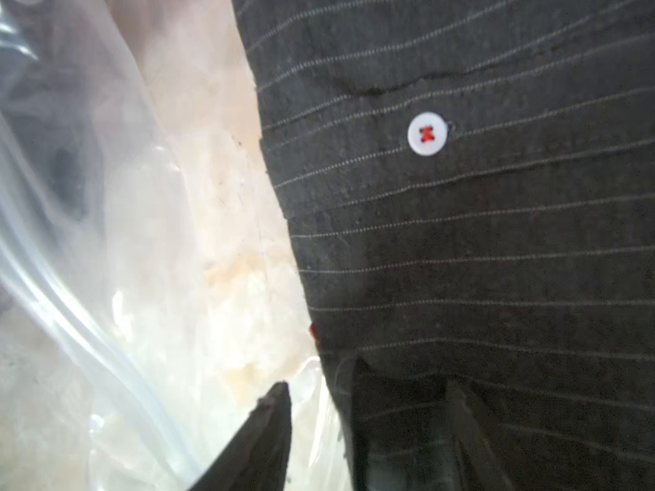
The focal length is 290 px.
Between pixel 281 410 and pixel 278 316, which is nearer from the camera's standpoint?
pixel 281 410

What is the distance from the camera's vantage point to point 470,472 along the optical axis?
0.261 feet

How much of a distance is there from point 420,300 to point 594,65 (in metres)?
0.086

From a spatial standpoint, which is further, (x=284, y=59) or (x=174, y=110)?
(x=174, y=110)

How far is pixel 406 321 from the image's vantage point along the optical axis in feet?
0.363

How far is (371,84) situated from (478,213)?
0.057 m

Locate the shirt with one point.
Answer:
[530,229]

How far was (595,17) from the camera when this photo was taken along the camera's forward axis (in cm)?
7.1

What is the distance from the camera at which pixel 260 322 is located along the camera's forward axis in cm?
15.5

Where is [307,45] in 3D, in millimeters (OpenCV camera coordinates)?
(-7, -69, 108)

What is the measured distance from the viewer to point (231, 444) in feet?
0.250

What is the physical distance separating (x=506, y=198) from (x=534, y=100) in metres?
0.028

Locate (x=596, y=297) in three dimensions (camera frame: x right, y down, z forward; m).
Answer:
(0.083, 0.015, 0.081)

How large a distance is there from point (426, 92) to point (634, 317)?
91 millimetres

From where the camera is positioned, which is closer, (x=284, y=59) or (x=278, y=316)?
(x=284, y=59)

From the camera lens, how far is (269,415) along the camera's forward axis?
86mm

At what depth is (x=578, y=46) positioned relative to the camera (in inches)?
2.92

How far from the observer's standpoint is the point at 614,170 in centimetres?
7.4

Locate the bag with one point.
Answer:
(79, 253)
